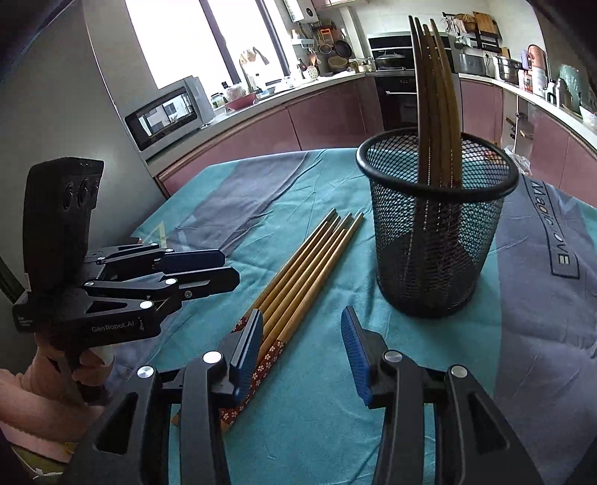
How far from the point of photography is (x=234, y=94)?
3.841 ft

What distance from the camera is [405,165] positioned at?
0.131m

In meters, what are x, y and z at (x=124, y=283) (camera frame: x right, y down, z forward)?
(-0.106, 0.015, 0.108)

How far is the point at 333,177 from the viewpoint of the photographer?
0.287 meters

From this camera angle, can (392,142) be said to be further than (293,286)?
No

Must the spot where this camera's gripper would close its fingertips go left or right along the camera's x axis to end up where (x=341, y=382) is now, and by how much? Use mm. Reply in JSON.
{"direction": "right", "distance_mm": 24}

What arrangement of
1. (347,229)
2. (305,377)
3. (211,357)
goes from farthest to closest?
(347,229) > (305,377) > (211,357)

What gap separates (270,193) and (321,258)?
15.1 cm

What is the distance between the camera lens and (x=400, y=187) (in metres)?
0.080

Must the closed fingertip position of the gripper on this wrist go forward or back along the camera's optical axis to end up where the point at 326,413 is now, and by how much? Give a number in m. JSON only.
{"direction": "back", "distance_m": 0.019}

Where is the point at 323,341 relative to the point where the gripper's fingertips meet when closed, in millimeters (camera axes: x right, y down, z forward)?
(14, 19, 15)

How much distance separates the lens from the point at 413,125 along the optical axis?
1.762 metres

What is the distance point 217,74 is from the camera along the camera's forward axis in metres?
1.191

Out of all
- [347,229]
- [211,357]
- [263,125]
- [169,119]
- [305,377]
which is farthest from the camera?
[263,125]

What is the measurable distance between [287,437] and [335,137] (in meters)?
1.620

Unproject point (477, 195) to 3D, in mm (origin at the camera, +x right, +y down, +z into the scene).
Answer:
(65, -23, 63)

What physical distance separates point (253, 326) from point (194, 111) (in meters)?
0.966

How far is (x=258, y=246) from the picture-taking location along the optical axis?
0.233 m

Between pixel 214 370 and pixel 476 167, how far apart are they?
170 mm

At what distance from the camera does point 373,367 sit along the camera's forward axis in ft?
0.239

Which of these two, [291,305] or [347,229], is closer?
[291,305]

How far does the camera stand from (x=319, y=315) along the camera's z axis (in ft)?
0.524

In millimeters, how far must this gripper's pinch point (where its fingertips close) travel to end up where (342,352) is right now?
35

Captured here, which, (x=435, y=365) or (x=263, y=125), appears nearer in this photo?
(x=435, y=365)

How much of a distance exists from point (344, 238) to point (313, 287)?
0.056 meters

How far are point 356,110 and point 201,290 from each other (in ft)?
6.652

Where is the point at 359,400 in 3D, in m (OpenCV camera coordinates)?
(0.034, 0.082, 0.110)
